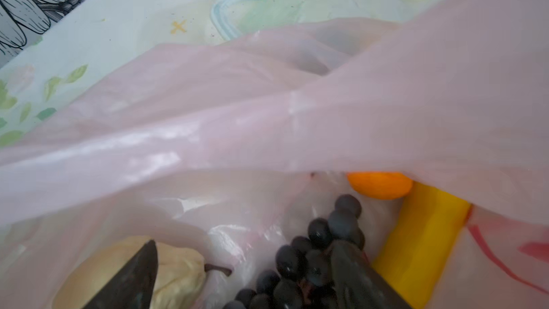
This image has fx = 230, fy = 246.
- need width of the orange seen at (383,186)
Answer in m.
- The span of the orange seen at (383,186) from edge to edge is 0.018 m.
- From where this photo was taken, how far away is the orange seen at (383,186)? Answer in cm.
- Looking through the camera, the orange seen at (383,186) is about 15.4 cm away.
